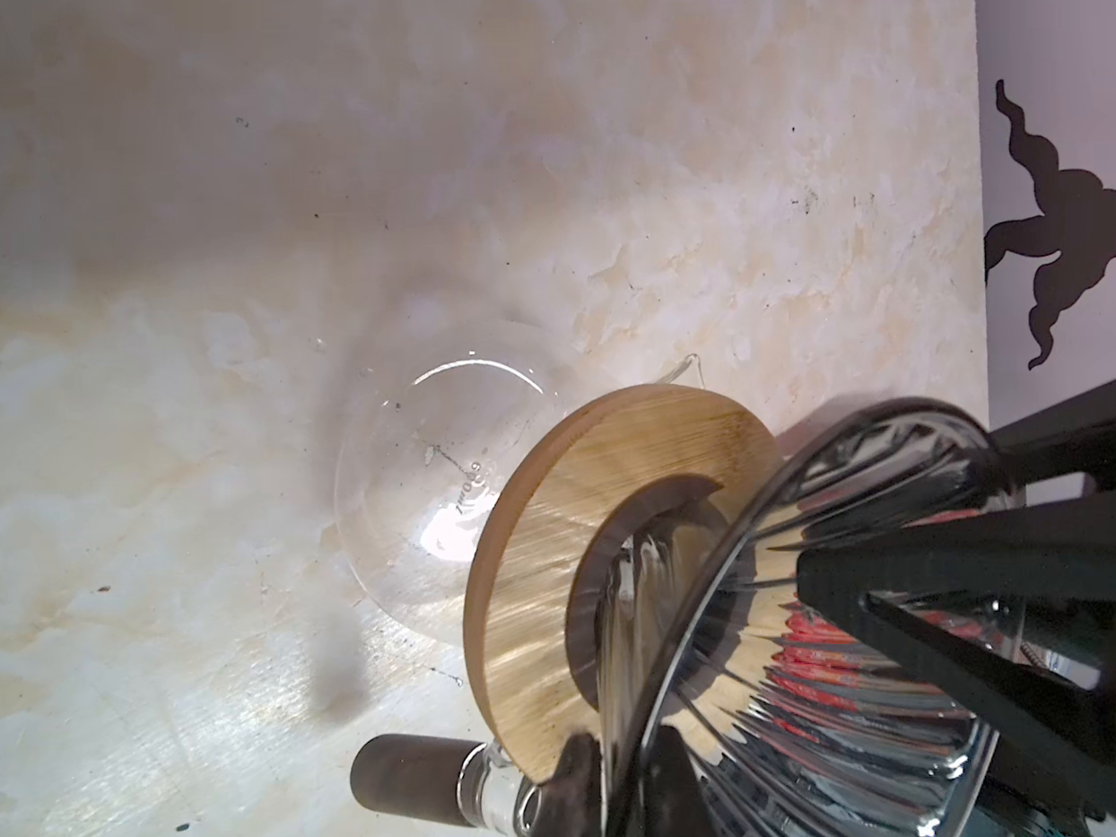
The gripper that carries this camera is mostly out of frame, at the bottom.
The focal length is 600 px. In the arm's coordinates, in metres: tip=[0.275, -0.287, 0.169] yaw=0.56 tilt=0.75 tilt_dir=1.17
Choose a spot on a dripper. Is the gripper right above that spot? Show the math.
Dripper: at (817, 802)
Where the gripper would land: (475, 664)
Error right in the image ≈ 0.066 m
Error up in the image ≈ -0.036 m
Image right, in the arm's axes = (cos(yaw), sin(yaw)) = (cos(0.56), sin(0.56)) = (0.847, 0.531)
Image up, in the arm's axes = (-sin(yaw), cos(yaw)) = (-0.531, 0.847)
Move = error right × image right + error up × image up = 0.066 × (0.847, 0.531) + (-0.036) × (-0.531, 0.847) = (0.075, 0.005) m
Goal = tip + move = (0.275, -0.287) + (0.075, 0.005) = (0.350, -0.282) m
Distance to move = √(0.075² + 0.005²) = 0.075 m
Lined up (within 0.02 m)? 0.075 ≥ 0.02, so no
